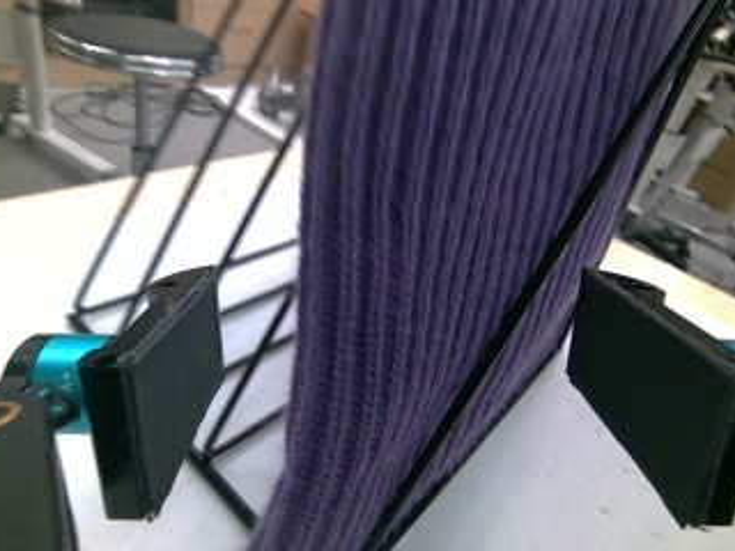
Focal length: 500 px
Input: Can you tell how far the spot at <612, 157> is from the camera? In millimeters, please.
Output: ~127 mm
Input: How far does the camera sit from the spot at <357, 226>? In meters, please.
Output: ~0.089 m
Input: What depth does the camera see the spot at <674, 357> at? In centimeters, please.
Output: ~7.7 cm
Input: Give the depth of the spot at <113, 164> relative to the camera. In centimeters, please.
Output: ~167.4 cm
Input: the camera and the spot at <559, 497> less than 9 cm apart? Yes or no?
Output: no
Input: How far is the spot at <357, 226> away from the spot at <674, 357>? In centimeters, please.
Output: ~5.4 cm
